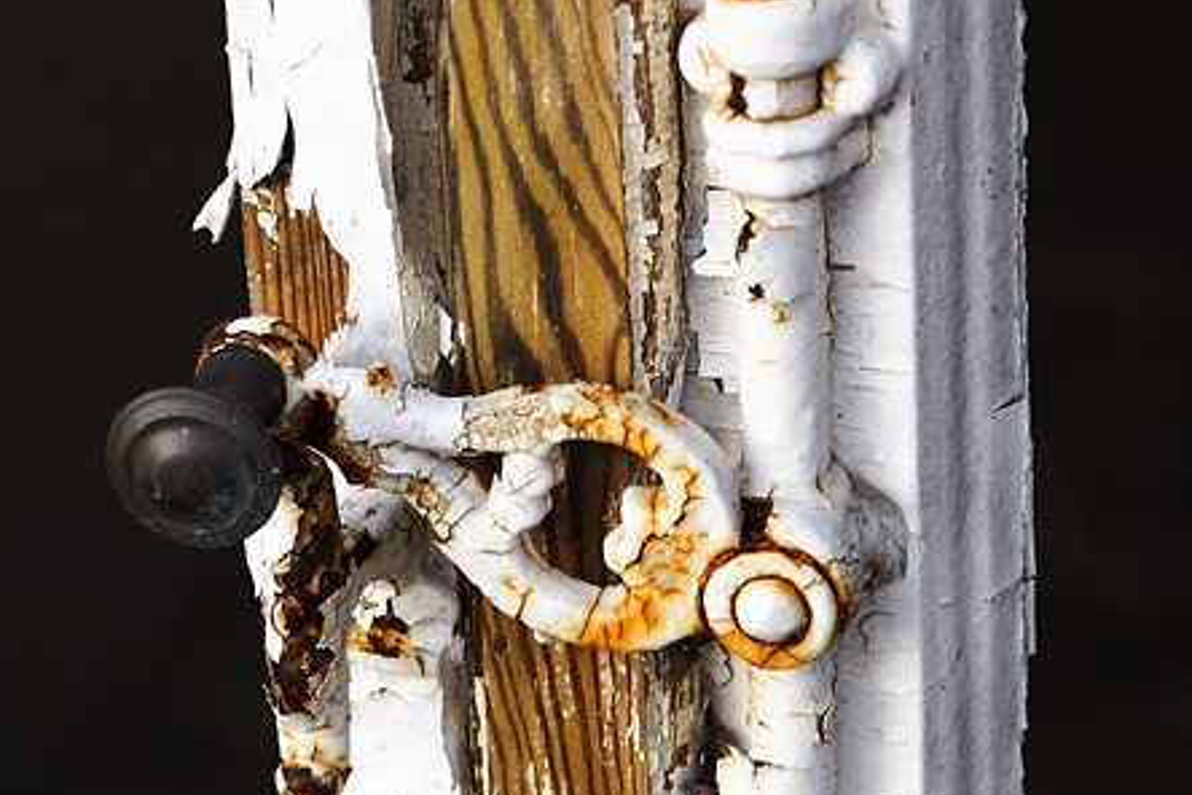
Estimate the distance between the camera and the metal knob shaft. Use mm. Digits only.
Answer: 565
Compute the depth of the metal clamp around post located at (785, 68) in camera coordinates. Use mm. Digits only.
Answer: 565
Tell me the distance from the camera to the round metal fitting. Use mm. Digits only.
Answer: 587
